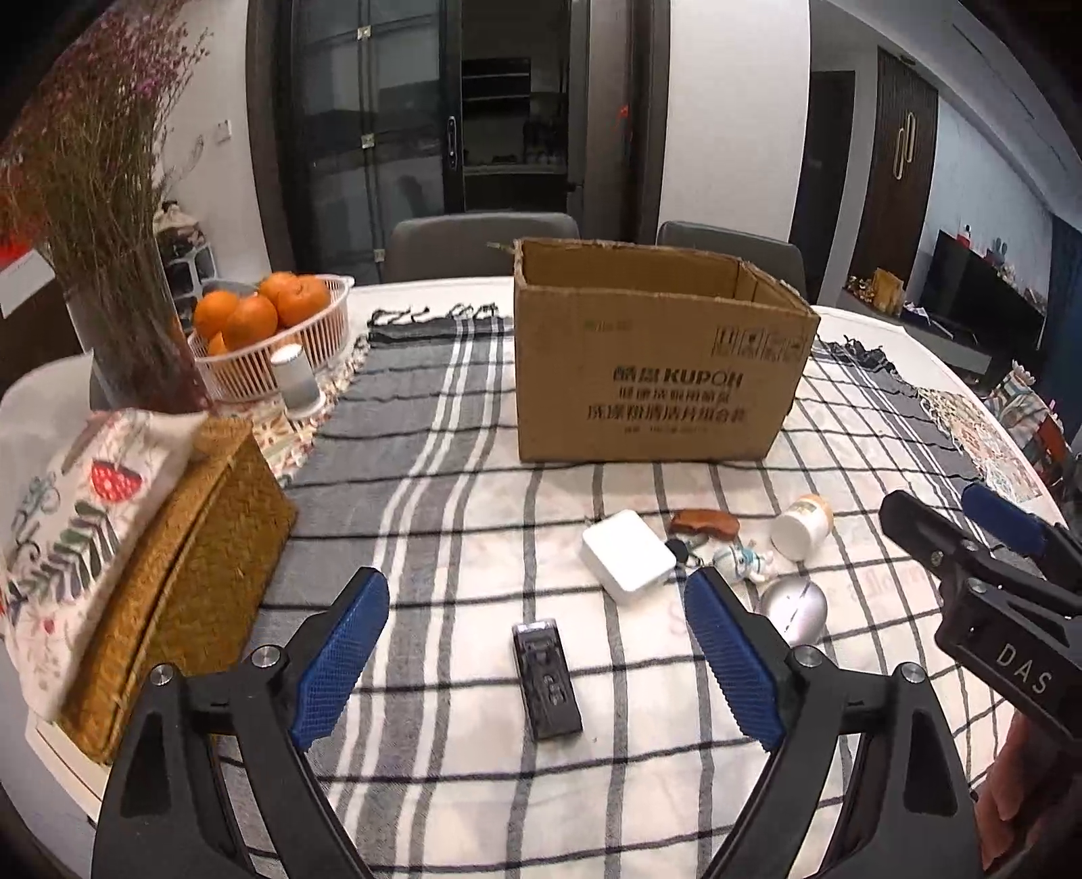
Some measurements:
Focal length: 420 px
Operator: With the gripper opened to 2.7 cm, will the white charger at pixel column 625, row 554 fit between the fingers?
Robot: no
Operator: In the actual world, the small white cylinder at pixel column 291, row 367 is how far from the white charger at pixel column 625, row 554?
Robot: They're about 35.8 cm apart.
Operator: Which is more close to camera, the small white cylinder at pixel column 291, row 367 or the white charger at pixel column 625, row 554?
Robot: It looks like the white charger is nearer.
